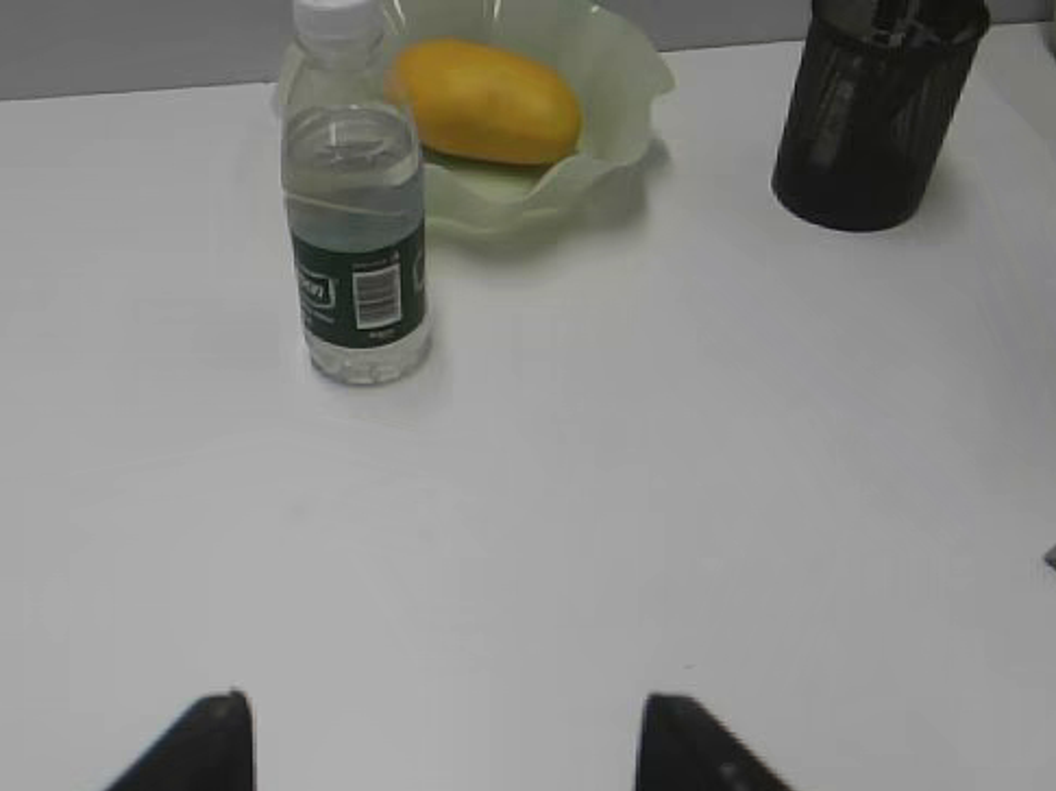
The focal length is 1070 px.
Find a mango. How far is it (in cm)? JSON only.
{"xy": [488, 103], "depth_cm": 58.0}
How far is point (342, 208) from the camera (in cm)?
43.5
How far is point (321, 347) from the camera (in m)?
0.490
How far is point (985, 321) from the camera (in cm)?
51.8
